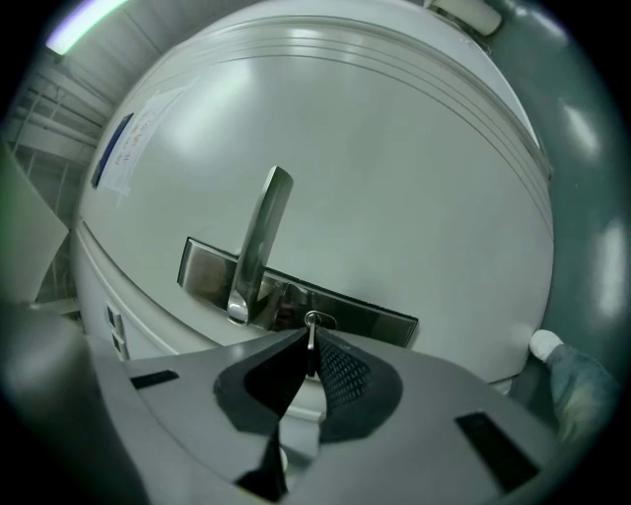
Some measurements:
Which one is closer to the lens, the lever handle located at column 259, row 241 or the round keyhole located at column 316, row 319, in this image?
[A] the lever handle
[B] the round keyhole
[A]
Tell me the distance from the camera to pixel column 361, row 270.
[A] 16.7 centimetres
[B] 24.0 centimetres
[A]
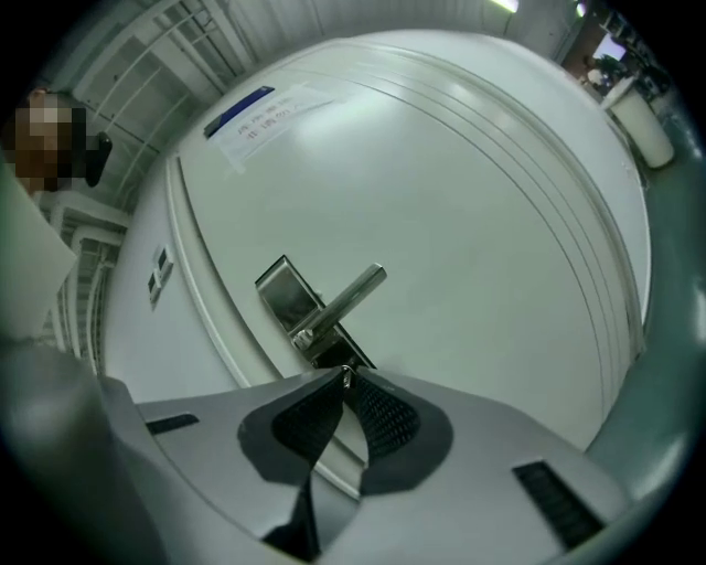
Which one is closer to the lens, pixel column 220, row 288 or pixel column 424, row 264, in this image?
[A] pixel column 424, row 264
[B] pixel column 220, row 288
[A]
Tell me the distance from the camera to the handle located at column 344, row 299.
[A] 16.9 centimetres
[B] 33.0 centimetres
[A]
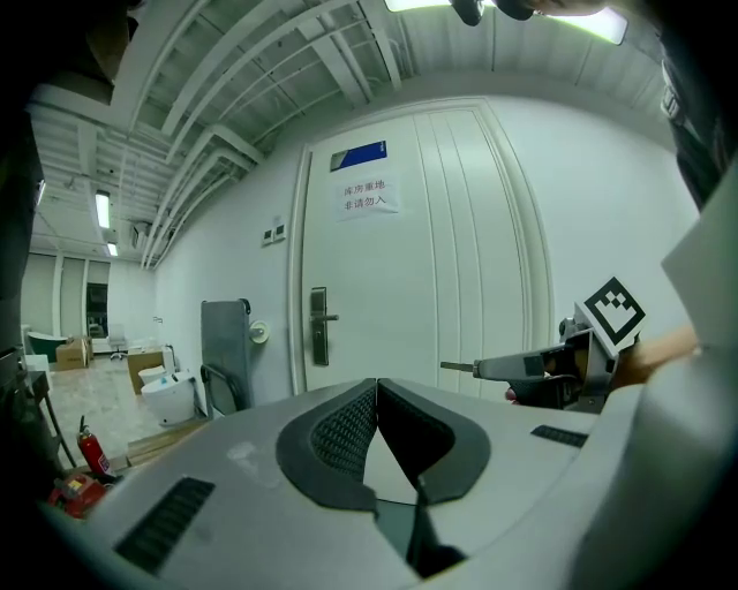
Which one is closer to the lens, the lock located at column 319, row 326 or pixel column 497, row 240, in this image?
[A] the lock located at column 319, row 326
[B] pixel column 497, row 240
[B]
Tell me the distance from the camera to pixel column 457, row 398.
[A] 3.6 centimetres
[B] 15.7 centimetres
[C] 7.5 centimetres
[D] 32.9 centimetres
[C]
